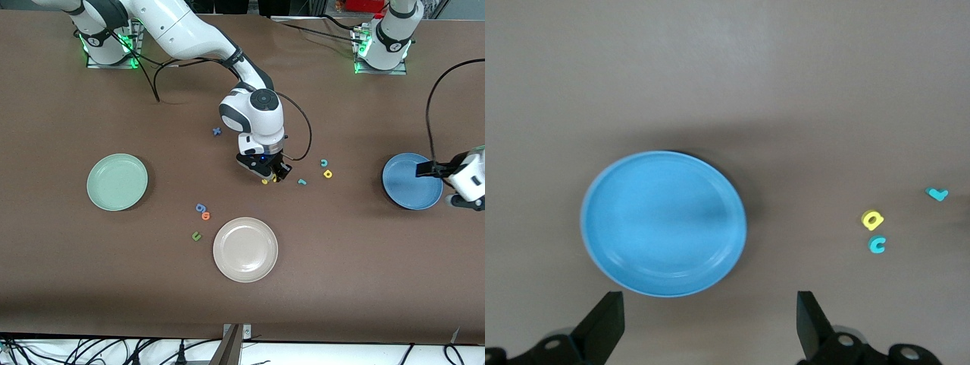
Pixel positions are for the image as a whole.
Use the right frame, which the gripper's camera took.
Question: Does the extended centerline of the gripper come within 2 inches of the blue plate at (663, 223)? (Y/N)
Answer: N.

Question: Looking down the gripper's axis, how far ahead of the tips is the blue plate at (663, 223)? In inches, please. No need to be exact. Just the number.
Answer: 8

